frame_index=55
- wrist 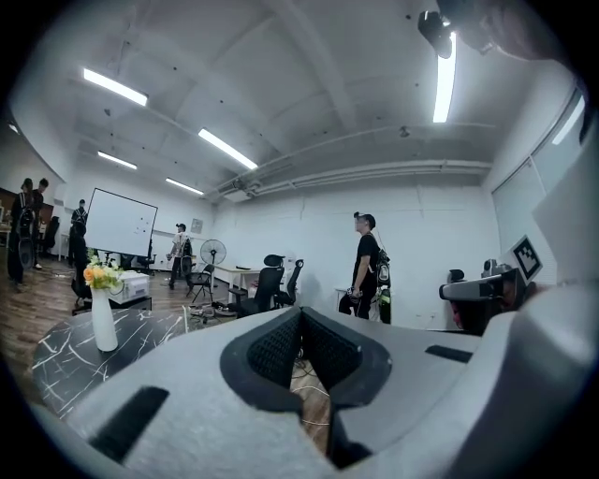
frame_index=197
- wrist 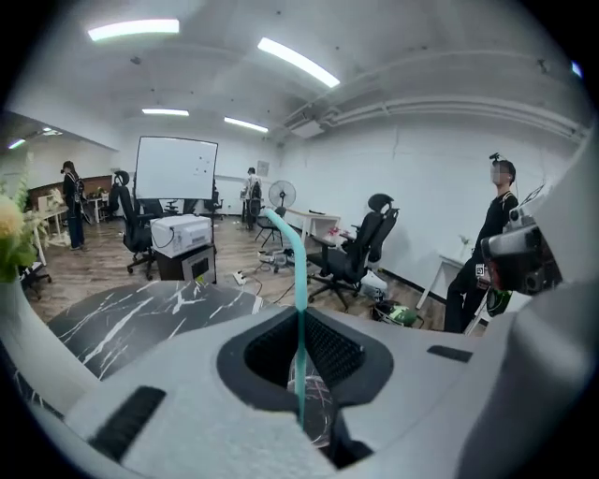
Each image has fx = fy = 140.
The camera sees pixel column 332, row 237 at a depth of 2.55 meters.
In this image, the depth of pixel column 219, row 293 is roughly 0.38 meters.
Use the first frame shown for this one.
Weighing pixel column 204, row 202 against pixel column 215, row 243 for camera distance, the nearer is pixel column 215, row 243.
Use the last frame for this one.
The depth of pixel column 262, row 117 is 3.48 meters.
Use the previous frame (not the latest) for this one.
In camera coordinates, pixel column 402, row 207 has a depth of 2.26 meters.
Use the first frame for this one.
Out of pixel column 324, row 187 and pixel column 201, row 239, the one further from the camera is pixel column 201, row 239.
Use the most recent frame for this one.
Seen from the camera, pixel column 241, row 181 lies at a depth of 4.89 meters.
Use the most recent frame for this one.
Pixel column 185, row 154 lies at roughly 1.55 meters from the camera.
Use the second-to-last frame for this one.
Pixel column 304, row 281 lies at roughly 3.01 meters from the camera.
